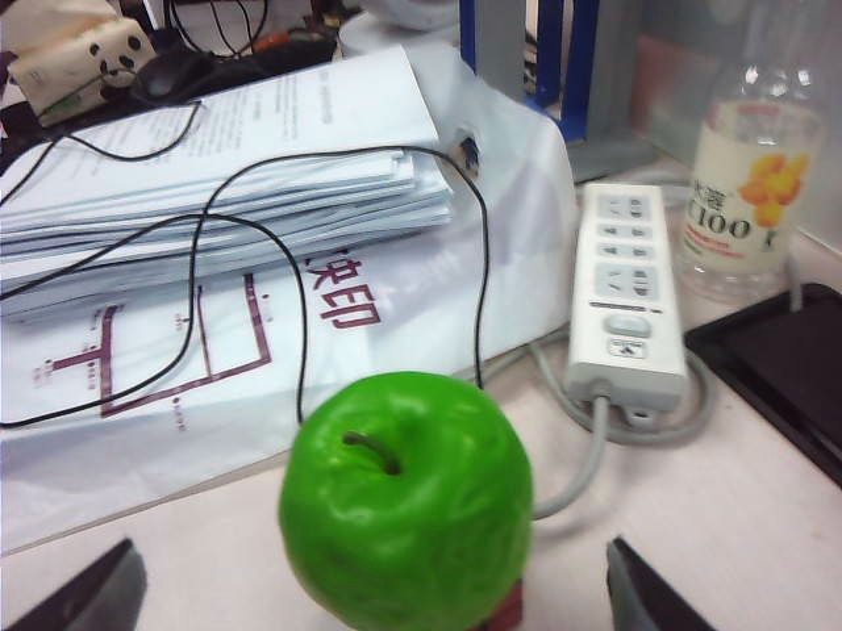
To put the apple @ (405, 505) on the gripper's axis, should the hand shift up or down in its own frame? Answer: down
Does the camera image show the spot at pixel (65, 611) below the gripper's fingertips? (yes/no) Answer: yes
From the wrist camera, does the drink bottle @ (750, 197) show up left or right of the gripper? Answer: right
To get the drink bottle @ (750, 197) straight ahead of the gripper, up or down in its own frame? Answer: down
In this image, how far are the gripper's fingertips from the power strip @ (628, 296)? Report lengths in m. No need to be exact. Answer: 0.27 m
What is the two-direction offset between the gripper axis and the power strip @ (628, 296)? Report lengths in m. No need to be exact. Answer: 0.12 m right, 0.09 m down
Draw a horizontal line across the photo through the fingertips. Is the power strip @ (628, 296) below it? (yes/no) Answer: no
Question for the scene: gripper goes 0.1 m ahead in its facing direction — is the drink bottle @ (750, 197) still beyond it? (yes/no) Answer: yes
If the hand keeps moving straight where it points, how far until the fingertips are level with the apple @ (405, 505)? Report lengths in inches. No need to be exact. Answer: 2 in
